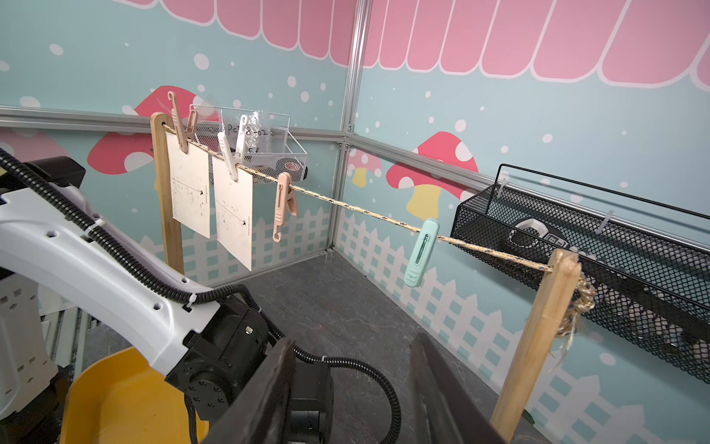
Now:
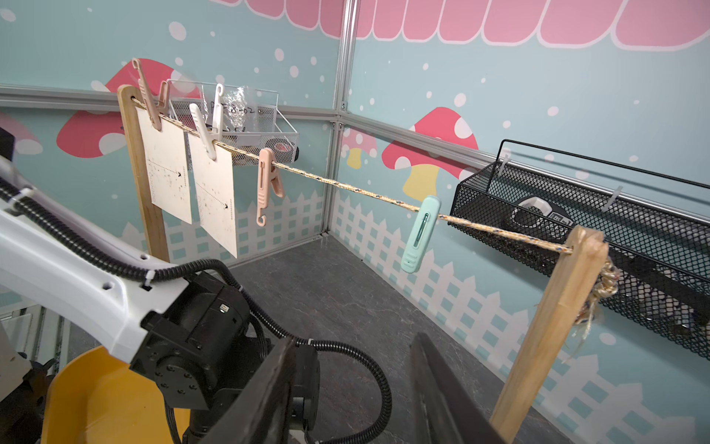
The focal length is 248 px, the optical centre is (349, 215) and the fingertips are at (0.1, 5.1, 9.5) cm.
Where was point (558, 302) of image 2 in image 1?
[542, 315]
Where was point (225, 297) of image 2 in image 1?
[249, 320]
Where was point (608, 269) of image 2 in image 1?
[584, 286]
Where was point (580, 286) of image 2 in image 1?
[559, 301]
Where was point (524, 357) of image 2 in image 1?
[515, 367]
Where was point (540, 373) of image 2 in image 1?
[528, 381]
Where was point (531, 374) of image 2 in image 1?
[521, 382]
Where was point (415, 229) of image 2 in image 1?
[417, 247]
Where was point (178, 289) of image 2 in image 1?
[212, 311]
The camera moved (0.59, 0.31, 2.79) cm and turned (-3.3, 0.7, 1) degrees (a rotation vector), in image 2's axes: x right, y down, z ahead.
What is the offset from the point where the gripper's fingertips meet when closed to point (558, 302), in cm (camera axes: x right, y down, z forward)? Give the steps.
Same point in image 1: (542, 315)
Lens distortion: small
Corrected for the turn = (542, 315) rotated by (3.3, -0.7, -1) degrees = (535, 295)
Shift in x = 535 - 558 = -23 px
Pixels from centre = 535 - 349 = 186 px
Depth = (focal length · move right - pixels from centre · move ahead) / shift = (248 · 0.59 - 186 · 2.79) / (-23) = (146.32 - 518.94) / (-23) = -372.62 / (-23) = 16.2 cm
Right of the camera ≈ 13.7 cm
Down from the camera ≈ 5.3 cm
Offset = (right, down, depth) - fingertips = (13.7, 5.3, 16.2) - (0.1, 5.1, 9.5) = (13.6, 0.2, 6.7) cm
Would the fingertips close on that exact spot? no
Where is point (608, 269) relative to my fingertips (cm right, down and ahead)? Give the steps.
Same point in image 1: (584, 286)
Lens distortion: small
Corrected for the turn = (584, 286) rotated by (3.3, -0.7, -1) degrees = (576, 266)
Shift in x = 576 - 608 = -32 px
Pixels from centre = 576 - 349 = 227 px
Depth = (focal length · move right - pixels from centre · move ahead) / shift = (248 · 0.59 - 227 · 2.79) / (-32) = (146.32 - 633.33) / (-32) = -487.01 / (-32) = 15.2 cm
Right of the camera ≈ 15.9 cm
Down from the camera ≈ 3.1 cm
Offset = (right, down, depth) - fingertips = (15.9, 3.1, 15.2) - (0.1, 5.1, 9.5) = (15.8, -2.0, 5.7) cm
Would the fingertips close on that exact spot? no
